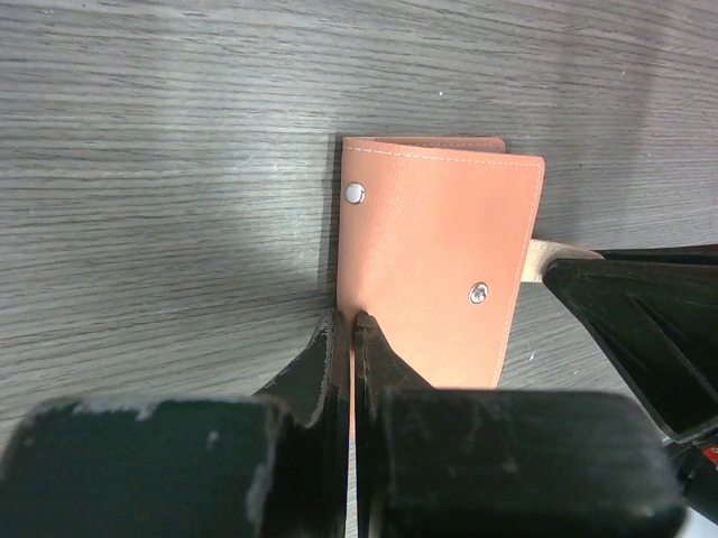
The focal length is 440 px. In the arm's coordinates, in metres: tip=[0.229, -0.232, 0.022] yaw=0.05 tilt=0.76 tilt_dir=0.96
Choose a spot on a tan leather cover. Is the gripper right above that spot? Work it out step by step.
Tan leather cover: at (442, 223)
Spot straight below the gripper: (335, 314)
Gap right in the image ≈ 0.032 m
Gap up in the image ≈ 0.032 m
Image right, in the arm's axes = (cos(yaw), sin(yaw)) = (cos(0.05), sin(0.05)) = (0.999, 0.050)
Image up, in the arm's axes = (-sin(yaw), cos(yaw)) = (-0.050, 0.999)
Move = gap right × image right + gap up × image up = 0.032 × (0.999, 0.050) + 0.032 × (-0.050, 0.999) = (0.030, 0.034) m
Goal = tip + move = (0.229, -0.232) + (0.030, 0.034) = (0.259, -0.198) m
Distance to move = √(0.030² + 0.034²) = 0.045 m
Lined up (within 0.02 m)? 0.045 ≥ 0.02, so no
